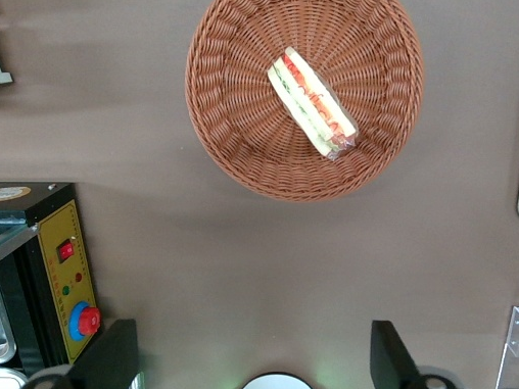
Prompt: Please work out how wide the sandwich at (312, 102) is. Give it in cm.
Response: 5.2 centimetres.

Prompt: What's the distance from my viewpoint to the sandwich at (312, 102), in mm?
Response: 455 millimetres.

